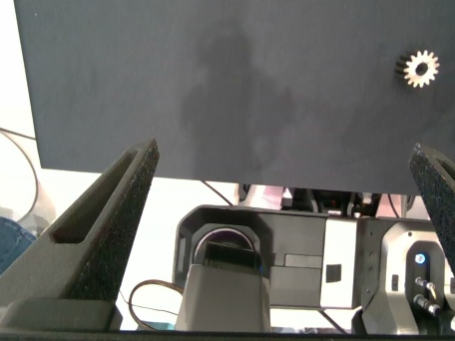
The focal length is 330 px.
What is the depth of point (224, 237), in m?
0.481
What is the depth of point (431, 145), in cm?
43.7
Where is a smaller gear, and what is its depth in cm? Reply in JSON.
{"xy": [418, 65], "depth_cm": 38.2}
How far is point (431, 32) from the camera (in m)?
0.381
